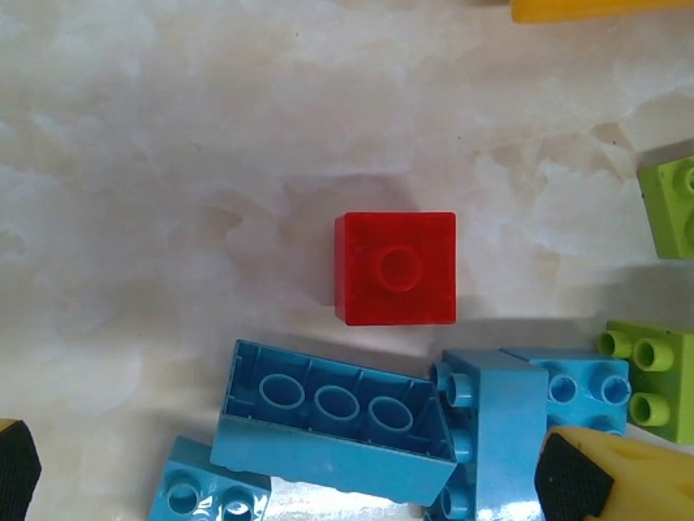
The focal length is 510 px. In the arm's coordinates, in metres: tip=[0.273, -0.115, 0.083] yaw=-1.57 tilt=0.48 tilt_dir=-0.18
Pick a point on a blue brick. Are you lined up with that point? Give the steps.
Blue brick: pixel (208, 508)
Where the gripper would land: (266, 384)
Gap right in the picture ≈ -0.016 m
Gap up in the picture ≈ -0.035 m
Picture right, in the arm's axes = (cos(yaw), sin(yaw)) = (cos(-1.57), sin(-1.57)) = (0.001, -1.000)
Picture up, in the arm's axes = (-sin(yaw), cos(yaw)) = (1.000, 0.001)
Move = gap right × picture right + gap up × picture up = -0.016 × (0.001, -1.000) + (-0.035) × (1.000, 0.001) = (-0.035, 0.016) m
Goal = tip + move = (0.273, -0.115) + (-0.035, 0.016) = (0.238, -0.099) m
Distance to move = √((-0.035)² + 0.016²) = 0.038 m
Lined up (within 0.02 m)? 0.038 ≥ 0.02, so no
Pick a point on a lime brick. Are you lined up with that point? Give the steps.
Lime brick: pixel (672, 185)
Where the gripper would land: (266, 384)
Gap right in the picture ≈ 0.132 m
Gap up in the picture ≈ 0.061 m
Picture right, in the arm's axes = (cos(yaw), sin(yaw)) = (cos(-1.57), sin(-1.57)) = (0.001, -1.000)
Picture up, in the arm's axes = (-sin(yaw), cos(yaw)) = (1.000, 0.001)
Move = gap right × picture right + gap up × picture up = 0.132 × (0.001, -1.000) + 0.061 × (1.000, 0.001) = (0.061, -0.132) m
Goal = tip + move = (0.273, -0.115) + (0.061, -0.132) = (0.334, -0.247) m
Distance to move = √(0.061² + (-0.132)²) = 0.145 m
Lined up (within 0.02 m)? 0.145 ≥ 0.02, so no
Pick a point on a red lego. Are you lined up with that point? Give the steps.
Red lego: pixel (395, 257)
Where the gripper would land: (266, 384)
Gap right in the picture ≈ 0.037 m
Gap up in the picture ≈ 0.037 m
Picture right, in the arm's axes = (cos(yaw), sin(yaw)) = (cos(-1.57), sin(-1.57)) = (0.001, -1.000)
Picture up, in the arm's axes = (-sin(yaw), cos(yaw)) = (1.000, 0.001)
Move = gap right × picture right + gap up × picture up = 0.037 × (0.001, -1.000) + 0.037 × (1.000, 0.001) = (0.037, -0.037) m
Goal = tip + move = (0.273, -0.115) + (0.037, -0.037) = (0.310, -0.152) m
Distance to move = √(0.037² + (-0.037)²) = 0.052 m
Lined up (within 0.02 m)? 0.052 ≥ 0.02, so no
